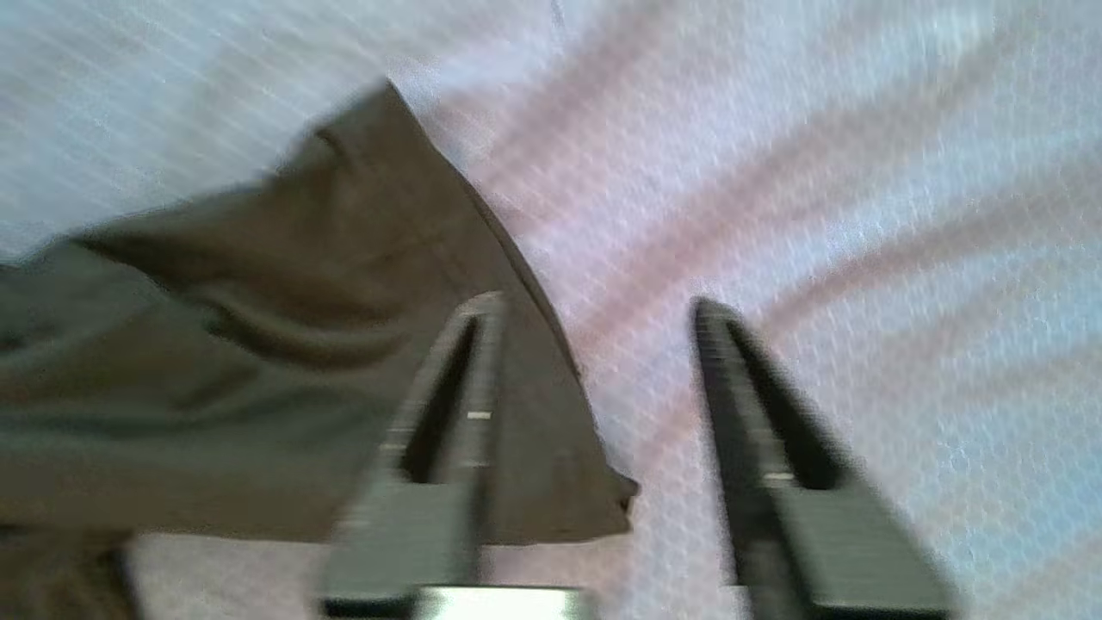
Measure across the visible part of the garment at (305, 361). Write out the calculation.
Physical size ≈ 13.4 cm
Opposite edges: (292, 157), (318, 539)
Apparent size = √((318 - 292)² + (539 - 157)²) = 383 px
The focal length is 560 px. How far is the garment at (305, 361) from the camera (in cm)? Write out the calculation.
Distance from the camera = focal length × physical size / apparent size = 560 × 13.4 / 383 = 19.6 cm
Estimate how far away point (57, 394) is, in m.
0.173
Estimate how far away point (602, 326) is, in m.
0.206
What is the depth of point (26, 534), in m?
0.190
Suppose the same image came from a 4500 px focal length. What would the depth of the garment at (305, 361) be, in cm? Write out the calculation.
Distance from the camera = focal length × physical size / apparent size = 4500 × 13.4 / 383 = 157.4 cm
